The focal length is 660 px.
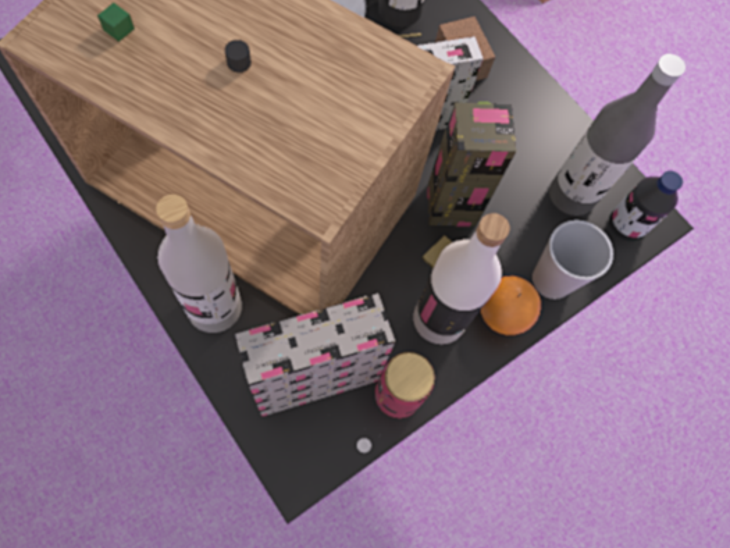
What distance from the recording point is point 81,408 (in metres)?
1.590

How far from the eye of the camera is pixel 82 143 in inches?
35.76

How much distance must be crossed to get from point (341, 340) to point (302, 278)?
24.5cm

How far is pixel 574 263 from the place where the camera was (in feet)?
3.145

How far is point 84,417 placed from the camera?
1582mm

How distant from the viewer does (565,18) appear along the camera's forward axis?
2.163 meters

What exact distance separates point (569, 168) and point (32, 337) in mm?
1368

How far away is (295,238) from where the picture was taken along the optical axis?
3.149 ft

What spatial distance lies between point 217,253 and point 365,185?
191mm

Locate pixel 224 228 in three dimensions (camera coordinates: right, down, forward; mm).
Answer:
(-206, -66, 957)

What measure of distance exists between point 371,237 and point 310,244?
13.4cm

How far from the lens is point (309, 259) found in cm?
94.9

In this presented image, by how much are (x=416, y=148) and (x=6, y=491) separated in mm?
1324

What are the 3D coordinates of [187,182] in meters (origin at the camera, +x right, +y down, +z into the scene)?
(-0.267, -0.136, 0.980)

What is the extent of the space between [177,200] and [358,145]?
19.4cm

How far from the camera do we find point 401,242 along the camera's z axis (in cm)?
98.1

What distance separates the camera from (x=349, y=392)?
89.1 centimetres

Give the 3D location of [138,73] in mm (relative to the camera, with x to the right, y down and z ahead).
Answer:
(-243, -215, 703)
